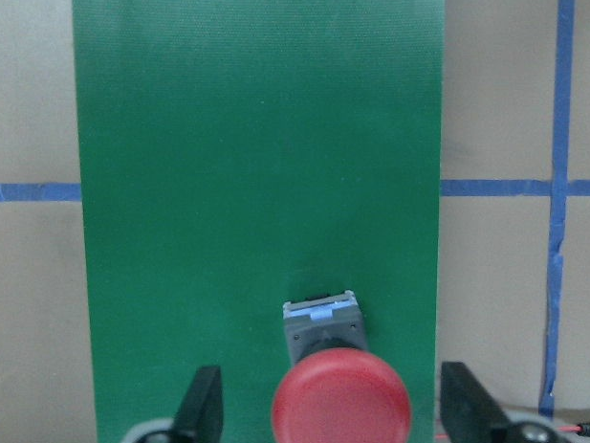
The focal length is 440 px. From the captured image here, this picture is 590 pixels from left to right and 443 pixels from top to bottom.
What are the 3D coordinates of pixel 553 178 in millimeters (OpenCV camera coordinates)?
(154, -26, 265)

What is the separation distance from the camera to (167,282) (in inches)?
7.36

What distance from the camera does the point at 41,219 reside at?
253 millimetres

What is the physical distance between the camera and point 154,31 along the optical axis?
17.7 centimetres

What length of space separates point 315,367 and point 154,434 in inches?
2.73

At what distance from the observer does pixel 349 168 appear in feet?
0.61

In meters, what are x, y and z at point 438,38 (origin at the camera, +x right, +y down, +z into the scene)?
(0.059, -0.075, 0.182)

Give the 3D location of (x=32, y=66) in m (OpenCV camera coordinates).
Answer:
(-0.144, -0.085, 0.244)

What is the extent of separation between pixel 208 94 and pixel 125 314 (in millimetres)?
98

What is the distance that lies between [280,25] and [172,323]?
0.431 feet

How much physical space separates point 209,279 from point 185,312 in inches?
0.68

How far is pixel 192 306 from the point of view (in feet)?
0.62

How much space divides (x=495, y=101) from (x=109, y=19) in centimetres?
20.8

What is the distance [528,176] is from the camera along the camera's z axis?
26.4 centimetres

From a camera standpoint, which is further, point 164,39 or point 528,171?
point 528,171

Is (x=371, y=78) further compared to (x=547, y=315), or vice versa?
(x=547, y=315)

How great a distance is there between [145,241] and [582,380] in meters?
0.28

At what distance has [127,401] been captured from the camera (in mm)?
191

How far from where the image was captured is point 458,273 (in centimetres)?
26.8

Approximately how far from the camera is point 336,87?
18.3cm

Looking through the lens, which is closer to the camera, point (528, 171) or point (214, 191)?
point (214, 191)
